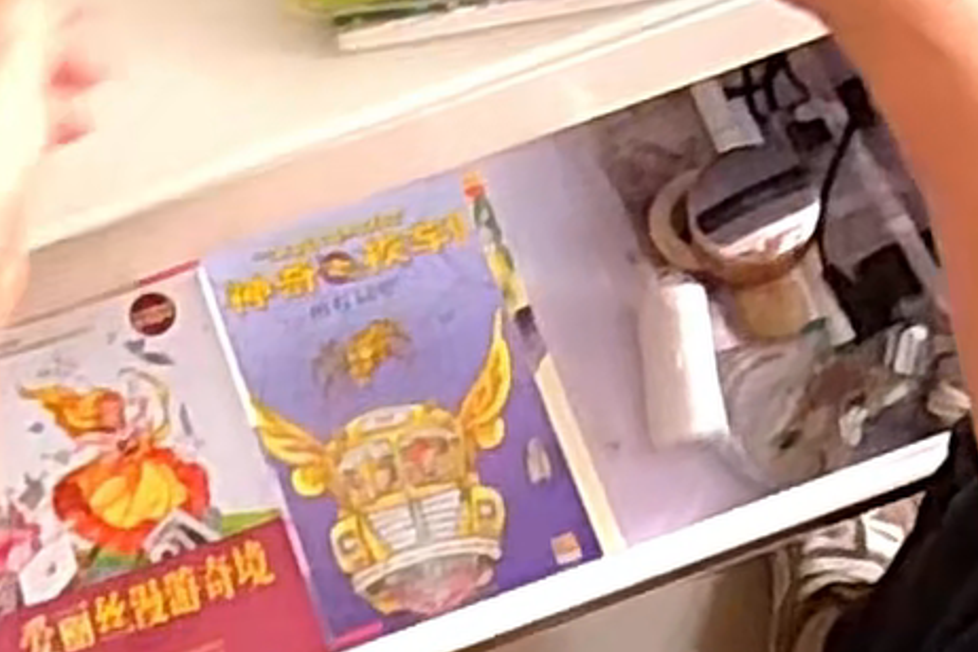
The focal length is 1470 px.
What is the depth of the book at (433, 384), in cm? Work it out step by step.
Opposite edges: (338, 219), (478, 601)
Actual size ≈ 20.7 cm
Size in pixels = √((478 - 338)² + (601 - 219)²) = 407 px
Depth = focal length · actual size / size in pixels = 1470 · 20.7 / 407 = 74.8 cm
